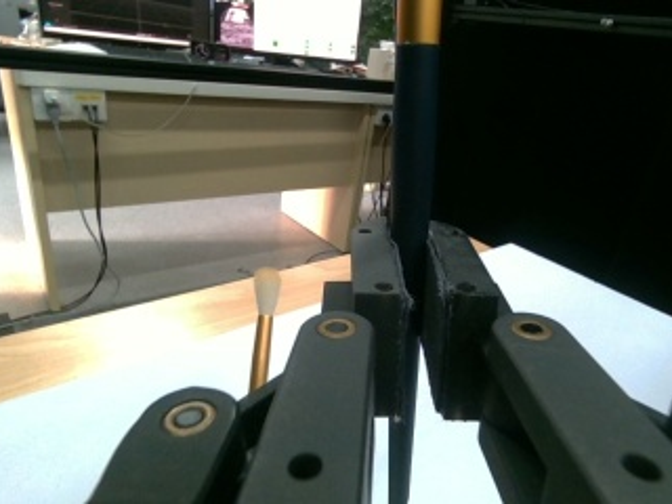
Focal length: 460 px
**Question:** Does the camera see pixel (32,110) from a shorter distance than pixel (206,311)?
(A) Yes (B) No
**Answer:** B

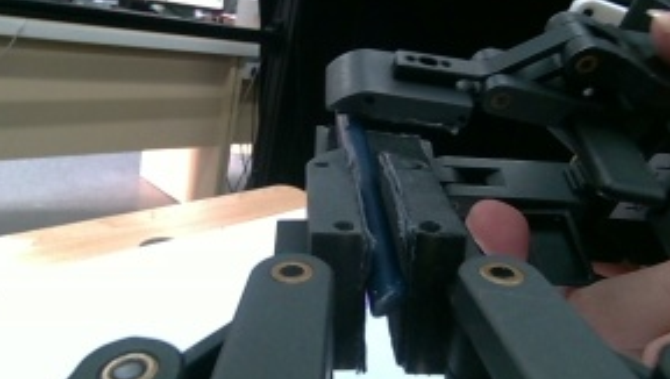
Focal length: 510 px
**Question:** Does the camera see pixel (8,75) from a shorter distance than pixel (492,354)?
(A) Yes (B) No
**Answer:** B

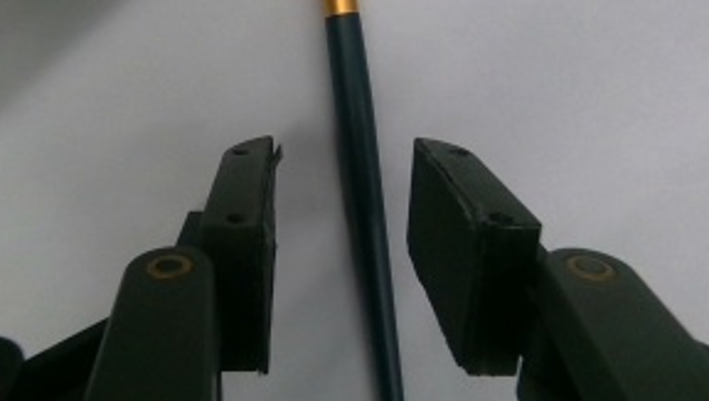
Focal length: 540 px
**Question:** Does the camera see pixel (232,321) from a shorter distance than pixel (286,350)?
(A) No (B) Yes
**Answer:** B

